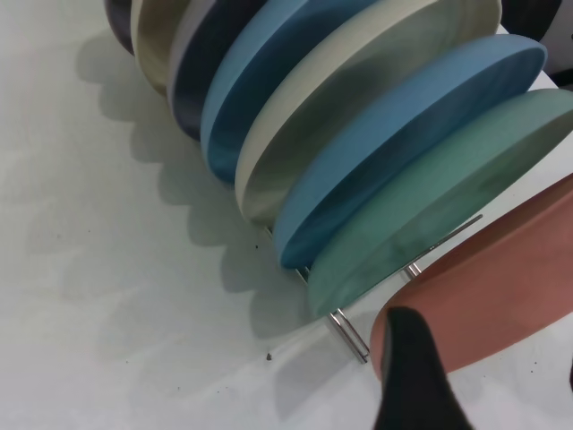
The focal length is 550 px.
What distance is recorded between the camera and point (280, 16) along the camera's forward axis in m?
0.270

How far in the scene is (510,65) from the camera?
31.1 cm

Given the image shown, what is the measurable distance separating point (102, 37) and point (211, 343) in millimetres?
250

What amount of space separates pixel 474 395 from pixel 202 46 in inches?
12.65

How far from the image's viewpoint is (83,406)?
31.9 cm

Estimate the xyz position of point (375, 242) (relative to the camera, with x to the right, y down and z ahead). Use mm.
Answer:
(40, 10, 267)

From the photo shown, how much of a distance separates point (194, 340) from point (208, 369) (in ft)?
0.067

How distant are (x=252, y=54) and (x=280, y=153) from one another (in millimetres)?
100

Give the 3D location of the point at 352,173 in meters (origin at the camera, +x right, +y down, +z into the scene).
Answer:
(0.029, -0.023, 0.264)

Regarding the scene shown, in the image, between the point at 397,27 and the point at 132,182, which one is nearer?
the point at 397,27

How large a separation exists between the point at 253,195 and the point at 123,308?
110 mm

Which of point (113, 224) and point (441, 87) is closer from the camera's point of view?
point (441, 87)

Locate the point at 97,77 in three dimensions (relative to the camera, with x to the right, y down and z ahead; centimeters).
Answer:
(-14.5, -10.7, 41.1)

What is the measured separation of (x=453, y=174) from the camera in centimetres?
24.6

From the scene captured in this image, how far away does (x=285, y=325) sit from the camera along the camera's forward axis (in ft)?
1.273

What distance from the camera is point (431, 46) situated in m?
0.351

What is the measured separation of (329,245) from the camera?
302mm

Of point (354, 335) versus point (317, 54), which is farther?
point (354, 335)

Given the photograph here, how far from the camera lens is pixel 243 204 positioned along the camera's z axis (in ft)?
1.092

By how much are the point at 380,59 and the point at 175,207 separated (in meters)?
0.173

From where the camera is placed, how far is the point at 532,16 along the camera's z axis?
115.5 centimetres
